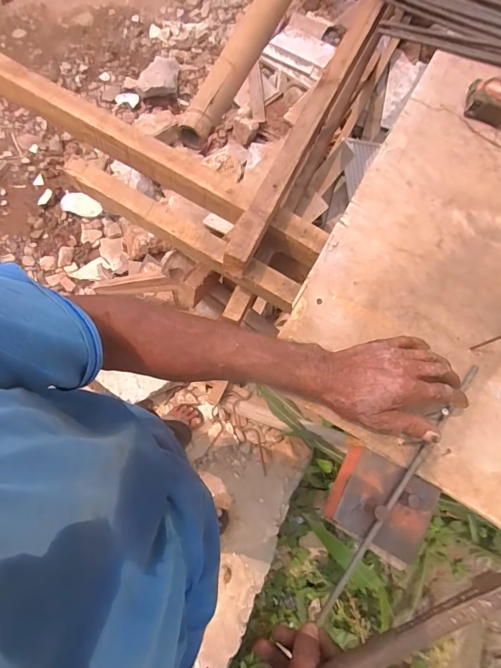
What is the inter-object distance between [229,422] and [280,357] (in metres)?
1.029

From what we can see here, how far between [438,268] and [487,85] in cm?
28.4

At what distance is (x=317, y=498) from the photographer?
1.700 metres

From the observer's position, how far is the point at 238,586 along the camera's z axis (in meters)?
1.235

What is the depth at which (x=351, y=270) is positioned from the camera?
1.614ft

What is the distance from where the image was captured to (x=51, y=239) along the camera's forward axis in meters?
1.489

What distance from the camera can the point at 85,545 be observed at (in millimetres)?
202

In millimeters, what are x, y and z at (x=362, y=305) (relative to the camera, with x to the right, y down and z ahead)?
(141, -34, 480)

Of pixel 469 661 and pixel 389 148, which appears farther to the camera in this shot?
pixel 469 661

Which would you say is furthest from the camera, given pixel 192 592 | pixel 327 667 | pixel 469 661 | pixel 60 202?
pixel 60 202

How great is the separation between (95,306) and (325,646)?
0.387 metres

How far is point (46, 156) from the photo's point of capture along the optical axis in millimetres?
1533

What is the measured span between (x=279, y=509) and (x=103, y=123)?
4.133 ft

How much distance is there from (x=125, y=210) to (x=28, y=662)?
1.802 feet

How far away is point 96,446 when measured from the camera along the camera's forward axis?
0.833 ft

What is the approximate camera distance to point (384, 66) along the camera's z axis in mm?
1777

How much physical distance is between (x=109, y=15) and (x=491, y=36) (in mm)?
1771

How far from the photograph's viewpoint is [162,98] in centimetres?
165.9

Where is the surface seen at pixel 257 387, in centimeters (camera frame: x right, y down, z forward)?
(2.3, 20.3, 138.7)

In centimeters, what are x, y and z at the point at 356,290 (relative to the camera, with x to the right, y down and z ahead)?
(13.4, -5.4, 48.5)

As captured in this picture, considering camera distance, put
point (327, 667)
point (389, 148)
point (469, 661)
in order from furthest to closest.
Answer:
1. point (469, 661)
2. point (389, 148)
3. point (327, 667)

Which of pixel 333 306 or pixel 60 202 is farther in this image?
pixel 60 202

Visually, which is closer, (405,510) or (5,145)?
(405,510)
